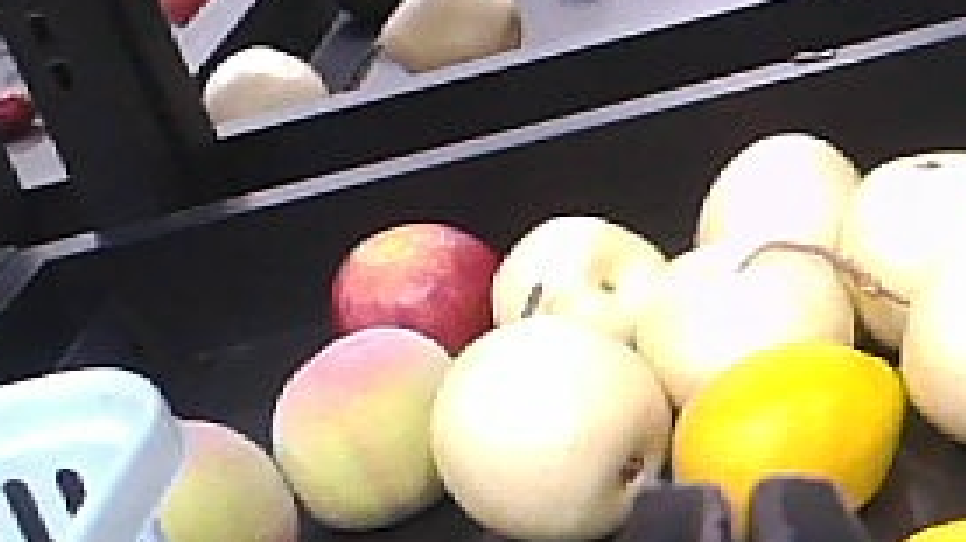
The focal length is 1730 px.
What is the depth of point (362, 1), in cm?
131.9
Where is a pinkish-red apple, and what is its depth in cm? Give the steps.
Pixel: (355, 407)
Edges: (349, 529), (365, 331)
Span in the image = sqrt((365 - 349)^2 + (529 - 331)^2) = 199 px
Physical span ≈ 7.8 cm
Depth = focal length * physical span / span in the image = 1730 * 7.8 / 199 = 67.8 cm
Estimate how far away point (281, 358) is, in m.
0.857
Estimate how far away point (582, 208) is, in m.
0.847
